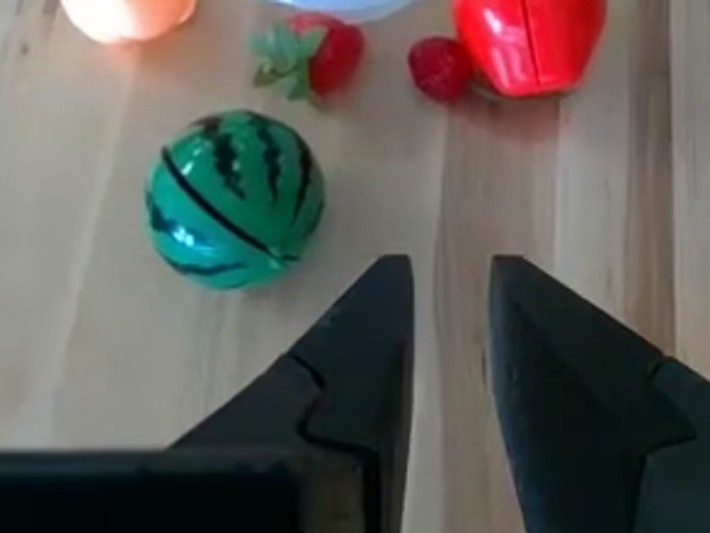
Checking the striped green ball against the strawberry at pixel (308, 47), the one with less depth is the striped green ball.
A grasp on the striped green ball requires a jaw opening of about 5.8 cm.
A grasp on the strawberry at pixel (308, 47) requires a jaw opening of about 4.0 cm.
